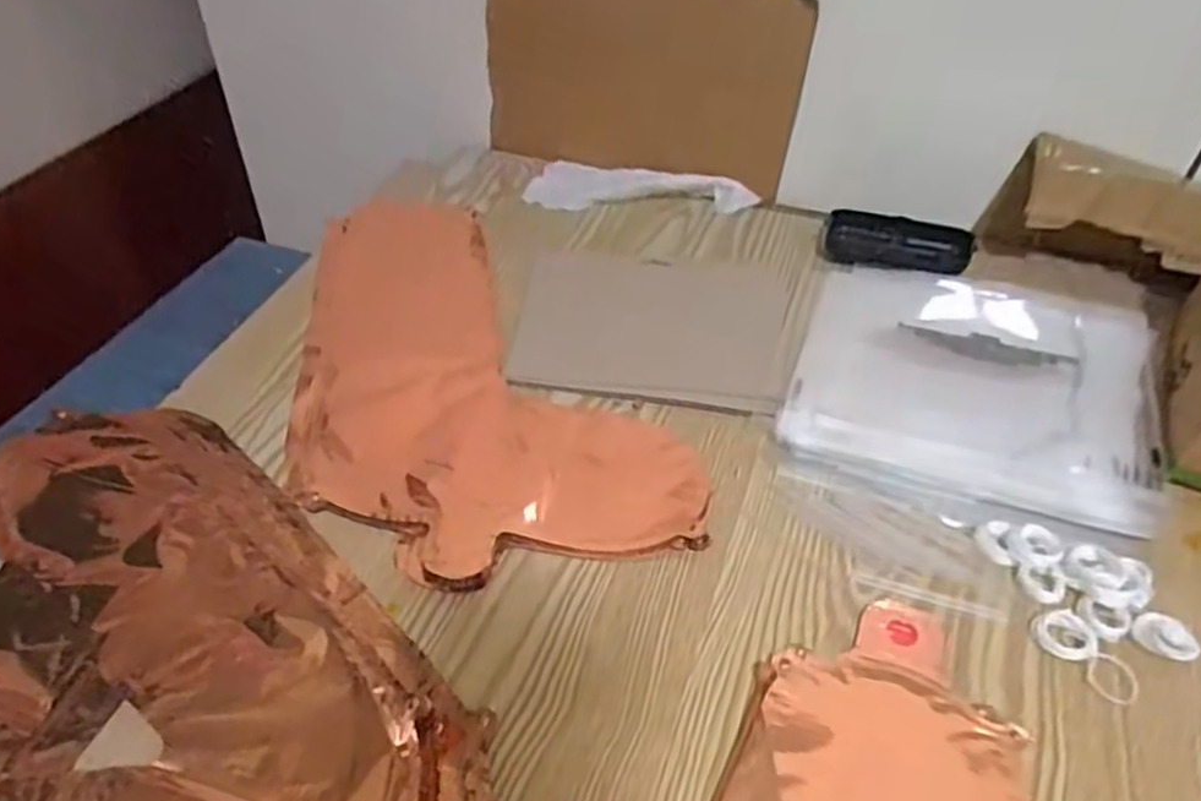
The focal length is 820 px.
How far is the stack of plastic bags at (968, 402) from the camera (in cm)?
55.3
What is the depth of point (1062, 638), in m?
0.42
